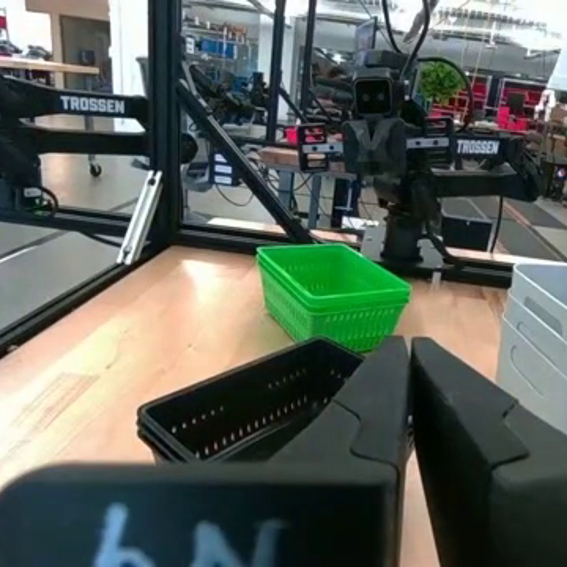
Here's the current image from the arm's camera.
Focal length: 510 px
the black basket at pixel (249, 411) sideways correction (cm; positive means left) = 9
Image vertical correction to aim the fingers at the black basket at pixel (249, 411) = down
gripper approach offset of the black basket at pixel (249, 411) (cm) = 20
